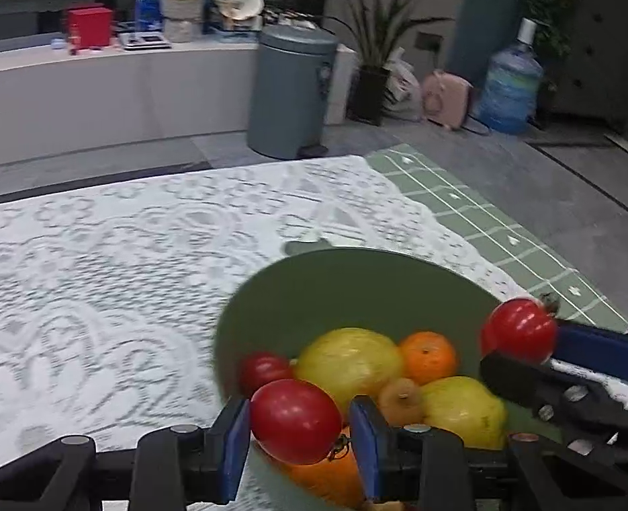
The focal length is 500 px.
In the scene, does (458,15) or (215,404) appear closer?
(215,404)

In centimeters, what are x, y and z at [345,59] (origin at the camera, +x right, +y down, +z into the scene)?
(11.7, -72.1, 174.7)

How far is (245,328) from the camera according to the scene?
27.9cm

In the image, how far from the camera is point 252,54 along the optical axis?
5.062 feet

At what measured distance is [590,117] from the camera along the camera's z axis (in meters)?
2.886

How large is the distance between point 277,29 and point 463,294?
1.333 meters

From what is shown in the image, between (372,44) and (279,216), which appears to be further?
(372,44)

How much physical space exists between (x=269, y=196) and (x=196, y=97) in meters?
1.149

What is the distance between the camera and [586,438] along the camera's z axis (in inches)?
4.89

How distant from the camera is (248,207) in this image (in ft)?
1.662

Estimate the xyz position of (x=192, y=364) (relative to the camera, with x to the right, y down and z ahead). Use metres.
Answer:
(-0.083, 0.073, 0.328)

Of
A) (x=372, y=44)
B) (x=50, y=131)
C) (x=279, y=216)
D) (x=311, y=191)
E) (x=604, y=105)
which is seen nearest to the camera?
(x=279, y=216)

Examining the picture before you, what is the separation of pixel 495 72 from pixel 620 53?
113.3 centimetres

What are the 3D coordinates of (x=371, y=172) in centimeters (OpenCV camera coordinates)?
(7.2, -10.4, 61.9)

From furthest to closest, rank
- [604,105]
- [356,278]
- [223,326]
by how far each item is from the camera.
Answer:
1. [604,105]
2. [356,278]
3. [223,326]

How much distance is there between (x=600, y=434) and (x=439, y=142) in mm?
1958

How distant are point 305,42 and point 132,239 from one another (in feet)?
3.680

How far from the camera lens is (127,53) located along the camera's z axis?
134.1 centimetres

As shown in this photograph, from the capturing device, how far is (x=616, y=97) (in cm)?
272.1

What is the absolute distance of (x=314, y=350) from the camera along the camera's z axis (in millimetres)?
289

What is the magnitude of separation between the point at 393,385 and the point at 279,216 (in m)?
0.277

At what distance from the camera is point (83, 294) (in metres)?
0.365
